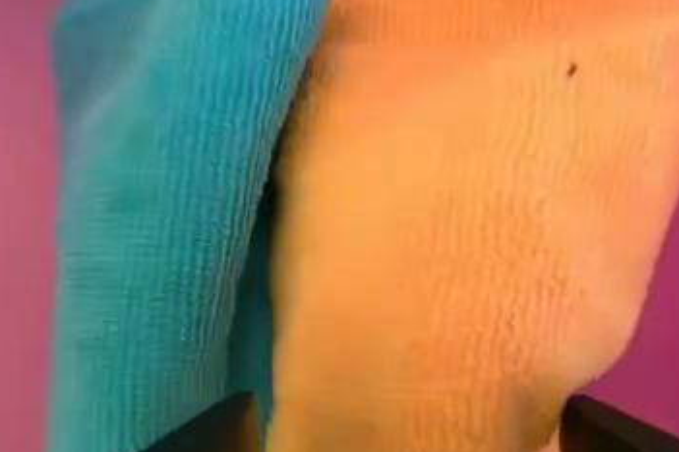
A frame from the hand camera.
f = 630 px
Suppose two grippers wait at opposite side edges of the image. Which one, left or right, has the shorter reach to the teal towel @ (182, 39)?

left

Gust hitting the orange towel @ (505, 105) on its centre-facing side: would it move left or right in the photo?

right

